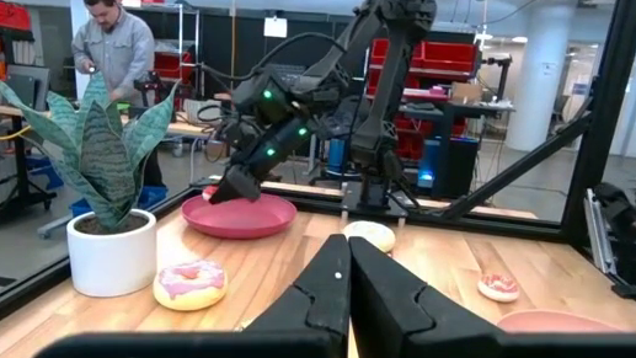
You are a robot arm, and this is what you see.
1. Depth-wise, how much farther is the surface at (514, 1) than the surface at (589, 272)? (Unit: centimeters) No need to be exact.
388 centimetres
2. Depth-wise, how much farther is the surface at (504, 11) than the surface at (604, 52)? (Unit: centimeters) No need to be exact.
387 centimetres
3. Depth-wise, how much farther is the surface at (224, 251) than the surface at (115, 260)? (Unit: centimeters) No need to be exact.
15 centimetres
